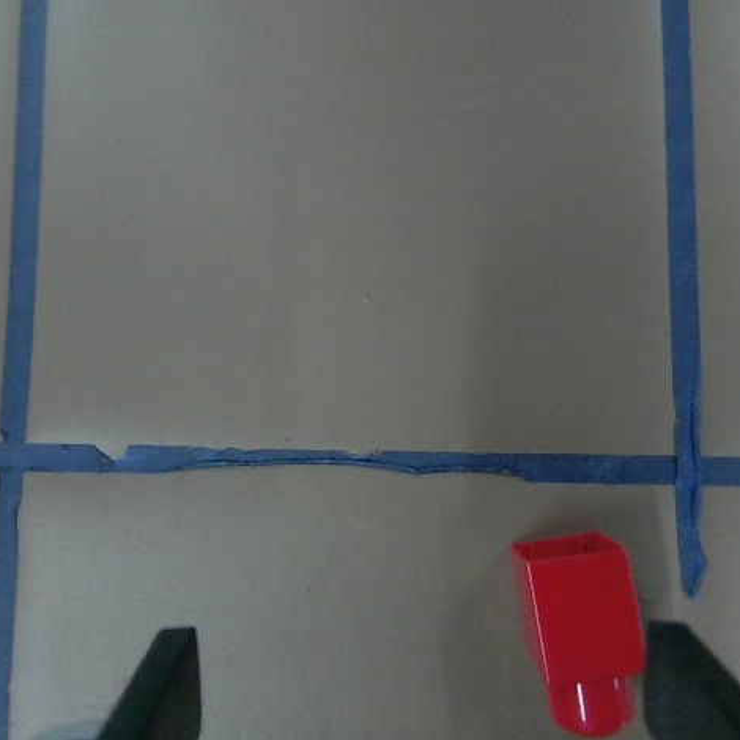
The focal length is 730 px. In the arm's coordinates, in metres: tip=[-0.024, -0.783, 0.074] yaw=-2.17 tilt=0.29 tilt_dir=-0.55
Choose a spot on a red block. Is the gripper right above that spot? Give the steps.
Red block: at (575, 578)
Going straight down, the gripper lands at: (405, 596)
Offset right in the picture ≈ 0.051 m
Offset up in the picture ≈ 0.007 m
Picture right, in the arm's axes = (cos(yaw), sin(yaw)) = (cos(-2.17), sin(-2.17)) = (-0.564, -0.826)
Picture up, in the arm's axes = (-sin(yaw), cos(yaw)) = (0.826, -0.564)
Move = offset right · picture right + offset up · picture up = 0.051 · (-0.564, -0.826) + 0.007 · (0.826, -0.564) = (-0.023, -0.046) m
Goal = tip + move = (-0.024, -0.783) + (-0.023, -0.046) = (-0.047, -0.829) m
Distance to move = √((-0.023)² + (-0.046)²) = 0.051 m
Lined up (within 0.02 m)? 0.051 ≥ 0.02, so no
